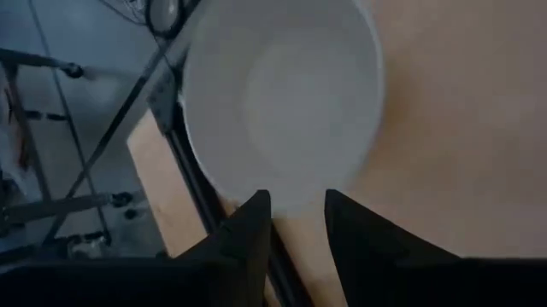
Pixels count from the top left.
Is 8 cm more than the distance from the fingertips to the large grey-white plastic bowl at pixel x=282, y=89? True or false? False
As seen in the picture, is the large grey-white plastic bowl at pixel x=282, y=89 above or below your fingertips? Above
